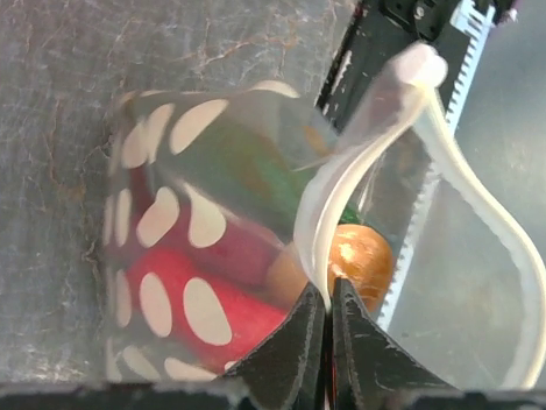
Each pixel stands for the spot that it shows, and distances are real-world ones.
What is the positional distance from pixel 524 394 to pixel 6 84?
0.400 metres

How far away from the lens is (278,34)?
1.410 feet

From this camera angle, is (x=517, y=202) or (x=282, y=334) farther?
(x=517, y=202)

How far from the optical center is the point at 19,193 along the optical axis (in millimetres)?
361

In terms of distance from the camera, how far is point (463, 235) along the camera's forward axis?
45.8 cm

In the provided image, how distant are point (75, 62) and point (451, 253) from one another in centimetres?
34.6

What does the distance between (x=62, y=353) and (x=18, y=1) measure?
24.5 centimetres

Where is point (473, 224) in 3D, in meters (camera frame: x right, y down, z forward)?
(0.192, 0.018, 0.462)

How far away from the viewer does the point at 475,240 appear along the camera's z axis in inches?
18.16

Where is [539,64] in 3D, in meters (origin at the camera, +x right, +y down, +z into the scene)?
(0.285, -0.151, 0.511)

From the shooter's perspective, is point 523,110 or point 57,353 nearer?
point 57,353

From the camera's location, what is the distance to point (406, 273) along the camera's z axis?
436mm

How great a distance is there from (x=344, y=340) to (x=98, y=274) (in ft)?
1.010

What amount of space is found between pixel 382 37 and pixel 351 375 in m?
0.432

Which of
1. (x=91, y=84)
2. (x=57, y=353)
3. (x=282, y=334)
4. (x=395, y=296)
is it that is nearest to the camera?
(x=282, y=334)

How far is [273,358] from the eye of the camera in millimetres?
85

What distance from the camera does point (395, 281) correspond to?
1.417 ft

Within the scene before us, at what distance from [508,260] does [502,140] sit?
12.1cm

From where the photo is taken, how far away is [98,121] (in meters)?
0.381

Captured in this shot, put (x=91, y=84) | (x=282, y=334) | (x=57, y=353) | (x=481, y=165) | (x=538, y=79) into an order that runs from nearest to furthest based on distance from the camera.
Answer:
(x=282, y=334) < (x=57, y=353) < (x=91, y=84) < (x=481, y=165) < (x=538, y=79)

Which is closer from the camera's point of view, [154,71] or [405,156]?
[154,71]

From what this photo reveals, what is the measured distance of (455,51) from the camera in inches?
18.86

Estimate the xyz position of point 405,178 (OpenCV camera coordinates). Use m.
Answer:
(0.121, -0.024, 0.446)
